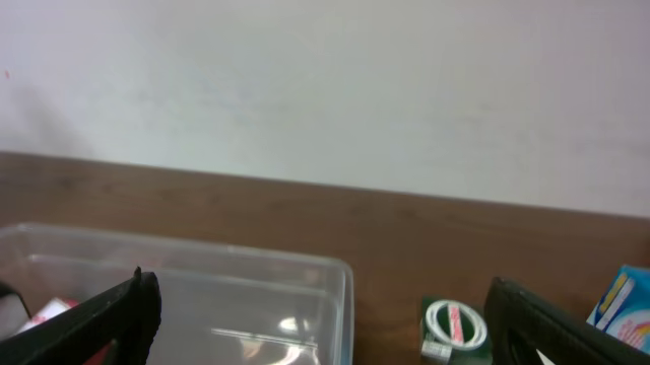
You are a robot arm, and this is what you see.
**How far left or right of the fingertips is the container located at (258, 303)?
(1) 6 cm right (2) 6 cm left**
2

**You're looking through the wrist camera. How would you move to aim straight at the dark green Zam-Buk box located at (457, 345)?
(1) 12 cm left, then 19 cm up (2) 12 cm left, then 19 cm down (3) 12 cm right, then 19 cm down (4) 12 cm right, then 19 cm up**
3

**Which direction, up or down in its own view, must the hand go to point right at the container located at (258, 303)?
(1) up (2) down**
2

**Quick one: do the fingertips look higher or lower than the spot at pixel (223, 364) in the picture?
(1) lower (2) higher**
2

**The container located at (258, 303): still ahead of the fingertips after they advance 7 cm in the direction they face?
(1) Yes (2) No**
1

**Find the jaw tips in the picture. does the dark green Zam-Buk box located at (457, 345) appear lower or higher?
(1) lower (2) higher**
1

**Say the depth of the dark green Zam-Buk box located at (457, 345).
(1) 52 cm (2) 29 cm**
2

